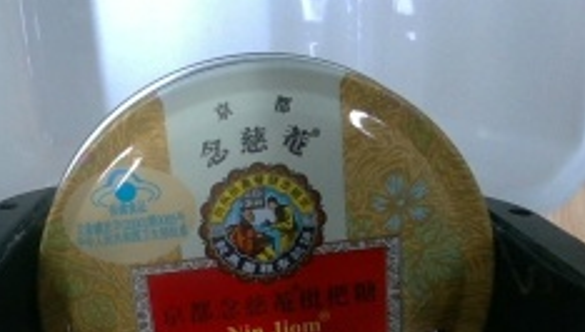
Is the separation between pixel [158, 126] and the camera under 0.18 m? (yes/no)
Yes
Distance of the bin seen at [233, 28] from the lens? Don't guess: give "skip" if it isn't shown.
0.246 m
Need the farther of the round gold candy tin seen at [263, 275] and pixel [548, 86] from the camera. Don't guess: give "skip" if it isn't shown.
Pixel [548, 86]
